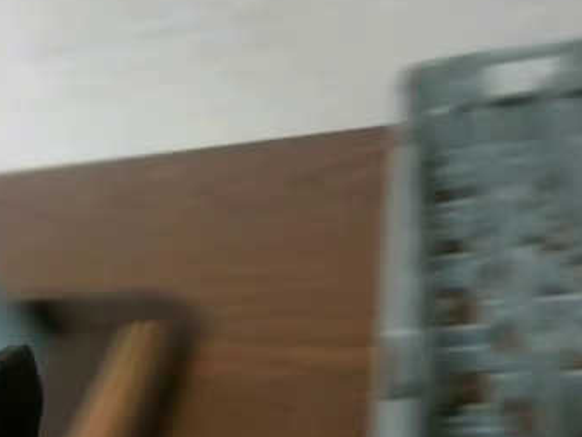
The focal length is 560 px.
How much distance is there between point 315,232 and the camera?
462 mm

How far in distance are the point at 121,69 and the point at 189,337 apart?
38.5 cm

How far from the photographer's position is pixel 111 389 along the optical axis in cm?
34.7

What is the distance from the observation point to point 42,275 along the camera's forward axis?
0.527 meters

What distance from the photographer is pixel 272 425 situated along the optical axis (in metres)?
0.313

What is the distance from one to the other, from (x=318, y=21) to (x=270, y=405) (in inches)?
15.61

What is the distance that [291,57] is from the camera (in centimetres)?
59.8

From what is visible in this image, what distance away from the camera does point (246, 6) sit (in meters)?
0.578

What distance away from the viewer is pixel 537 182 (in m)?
0.408

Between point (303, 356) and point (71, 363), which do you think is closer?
point (303, 356)

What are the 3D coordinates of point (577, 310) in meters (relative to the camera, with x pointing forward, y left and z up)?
(0.302, -0.159, -0.051)

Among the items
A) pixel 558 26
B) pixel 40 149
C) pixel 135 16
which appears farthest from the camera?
pixel 40 149

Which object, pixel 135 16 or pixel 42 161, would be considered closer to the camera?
pixel 135 16

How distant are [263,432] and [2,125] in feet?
1.960

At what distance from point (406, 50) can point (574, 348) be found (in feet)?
1.219

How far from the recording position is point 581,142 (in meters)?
0.424

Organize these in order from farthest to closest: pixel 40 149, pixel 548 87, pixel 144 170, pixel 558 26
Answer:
pixel 40 149 > pixel 144 170 > pixel 558 26 > pixel 548 87

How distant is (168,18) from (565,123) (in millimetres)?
417

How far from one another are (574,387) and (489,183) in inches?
7.66

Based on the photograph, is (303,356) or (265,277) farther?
(265,277)

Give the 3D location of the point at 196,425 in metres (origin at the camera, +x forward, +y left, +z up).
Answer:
(0.327, 0.053, -0.116)

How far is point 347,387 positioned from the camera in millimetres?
319

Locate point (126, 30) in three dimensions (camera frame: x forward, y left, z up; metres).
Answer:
(0.623, 0.181, 0.209)
